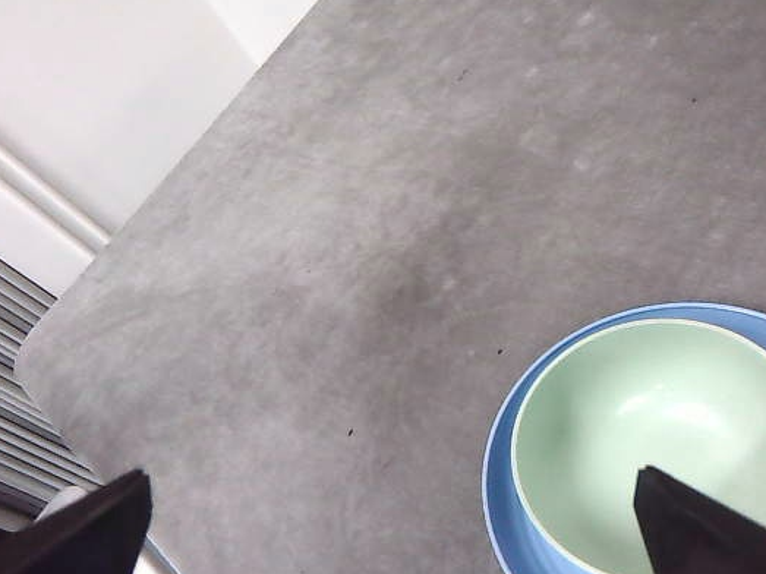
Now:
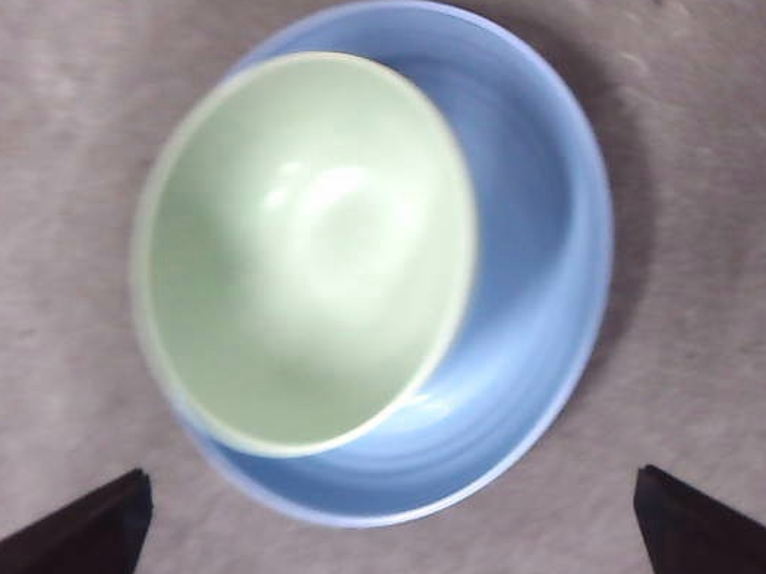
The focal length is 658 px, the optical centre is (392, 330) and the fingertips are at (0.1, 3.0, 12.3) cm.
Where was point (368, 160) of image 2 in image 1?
[714, 406]
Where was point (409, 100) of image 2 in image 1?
out of view
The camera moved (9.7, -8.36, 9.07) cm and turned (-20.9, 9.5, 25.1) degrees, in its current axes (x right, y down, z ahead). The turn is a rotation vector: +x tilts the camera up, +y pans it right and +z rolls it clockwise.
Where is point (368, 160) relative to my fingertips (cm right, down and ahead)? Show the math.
Same point in image 1: (714, 406)
Lens distortion: small
With the camera's turn undone = (714, 406) rotated by (20.9, -9.5, -25.1) degrees = (554, 50)
Disparity in x = 554 - 368 = 186 px
Pixels from centre = 554 - 392 = 162 px
Depth = (focal length × move right - pixels from centre × move ahead) / disparity = (658 × 9.7 - 162 × 9.07) / 186 = (6382.6 - 1469.34) / 186 = 4913.26 / 186 = 26.4 cm
Right of the camera = (x - centre x) × depth / focal length = (368 - 392) × 26.4 / 658 = -1.0 cm
Down from the camera = (y - centre y) × depth / focal length = (160 - 330) × 26.4 / 658 = -6.8 cm
Offset = (right, down, depth) - fingertips = (-1.0, -6.8, 26.4) - (0.1, 3.0, 12.3) = (-1.1, -9.8, 14.1) cm
Between the fingers? no
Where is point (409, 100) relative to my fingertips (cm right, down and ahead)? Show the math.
Same point in image 1: out of view, so can't triangulate
Estimated depth ≈ 21.5 cm
Right of the camera = (x - centre x) × depth / focal length = (409 - 392) × 21.5 / 658 = 0.6 cm
Down from the camera = (y - centre y) × depth / focal length = (100 - 330) × 21.5 / 658 = -7.5 cm
Offset = (right, down, depth) - fingertips = (0.6, -7.5, 21.5) - (0.1, 3.0, 12.3) = (0.5, -10.5, 9.2) cm
Between the fingers? no
